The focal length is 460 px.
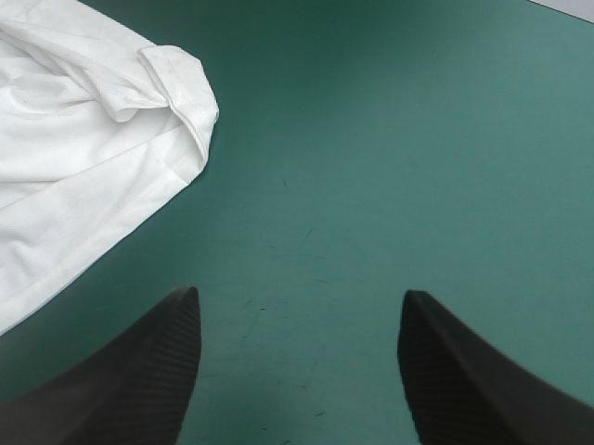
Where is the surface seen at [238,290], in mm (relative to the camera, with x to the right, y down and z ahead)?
(-49, 77, 394)

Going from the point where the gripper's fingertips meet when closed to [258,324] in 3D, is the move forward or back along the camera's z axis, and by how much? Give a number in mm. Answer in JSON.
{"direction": "forward", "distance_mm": 263}

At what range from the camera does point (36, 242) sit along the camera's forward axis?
0.389 m

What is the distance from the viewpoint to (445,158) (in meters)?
0.469

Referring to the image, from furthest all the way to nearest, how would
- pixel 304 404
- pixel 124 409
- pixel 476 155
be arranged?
pixel 476 155 → pixel 304 404 → pixel 124 409

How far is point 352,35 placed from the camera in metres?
0.522

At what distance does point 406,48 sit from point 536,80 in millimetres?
151

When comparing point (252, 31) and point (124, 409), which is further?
point (252, 31)

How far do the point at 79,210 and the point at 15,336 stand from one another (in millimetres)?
111

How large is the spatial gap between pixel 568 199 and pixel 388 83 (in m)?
0.217

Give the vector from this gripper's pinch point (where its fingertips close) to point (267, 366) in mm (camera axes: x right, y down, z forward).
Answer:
(-24, 102, 250)

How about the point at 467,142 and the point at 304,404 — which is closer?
the point at 304,404

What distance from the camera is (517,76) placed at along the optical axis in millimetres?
521

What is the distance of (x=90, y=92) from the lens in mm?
442

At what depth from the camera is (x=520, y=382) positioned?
7.8cm

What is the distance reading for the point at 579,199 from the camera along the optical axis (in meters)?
0.464

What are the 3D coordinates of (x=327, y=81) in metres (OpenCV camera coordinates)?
(0.033, -0.129, 0.493)

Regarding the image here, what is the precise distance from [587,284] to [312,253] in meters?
0.258

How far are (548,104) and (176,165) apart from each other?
40.3 cm

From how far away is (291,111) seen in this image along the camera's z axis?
0.473 m

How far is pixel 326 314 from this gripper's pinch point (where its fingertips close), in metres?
0.280

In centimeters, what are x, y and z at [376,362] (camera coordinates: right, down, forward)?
(6.7, 13.4, 38.3)

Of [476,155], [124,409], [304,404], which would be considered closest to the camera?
[124,409]

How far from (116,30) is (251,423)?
0.401 metres

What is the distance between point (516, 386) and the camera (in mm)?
77

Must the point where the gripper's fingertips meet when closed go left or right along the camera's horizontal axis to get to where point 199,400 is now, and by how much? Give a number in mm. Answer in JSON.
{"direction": "left", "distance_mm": 76}

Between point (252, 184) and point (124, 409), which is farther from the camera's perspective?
point (252, 184)
